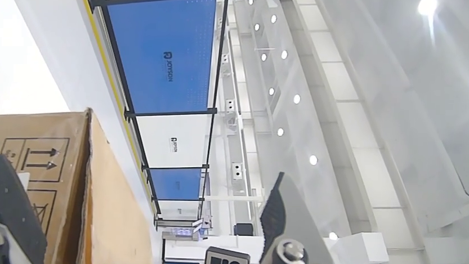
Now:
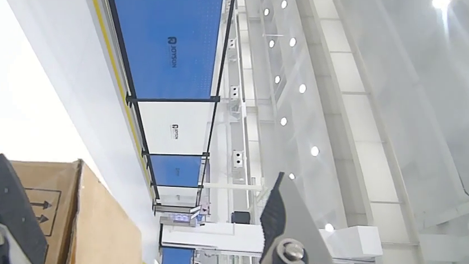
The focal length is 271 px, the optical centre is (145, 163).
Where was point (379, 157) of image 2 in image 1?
[378, 162]
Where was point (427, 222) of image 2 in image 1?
[430, 225]
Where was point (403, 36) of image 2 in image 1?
[392, 43]
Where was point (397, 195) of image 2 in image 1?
[399, 199]
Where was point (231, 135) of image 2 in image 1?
[229, 148]
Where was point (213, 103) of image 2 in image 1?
[210, 115]
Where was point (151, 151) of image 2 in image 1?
[150, 165]
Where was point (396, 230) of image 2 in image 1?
[400, 235]
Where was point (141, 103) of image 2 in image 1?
[139, 118]
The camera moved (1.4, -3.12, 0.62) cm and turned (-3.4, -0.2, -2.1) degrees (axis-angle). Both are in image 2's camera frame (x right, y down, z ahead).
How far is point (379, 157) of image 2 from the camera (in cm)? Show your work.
Match in image 1: (378, 162)
Lens distortion: too large to triangulate
Estimated depth: about 424.0 cm
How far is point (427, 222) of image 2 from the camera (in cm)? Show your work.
Match in image 1: (430, 225)
Lens distortion: too large to triangulate
Estimated depth: about 363.9 cm
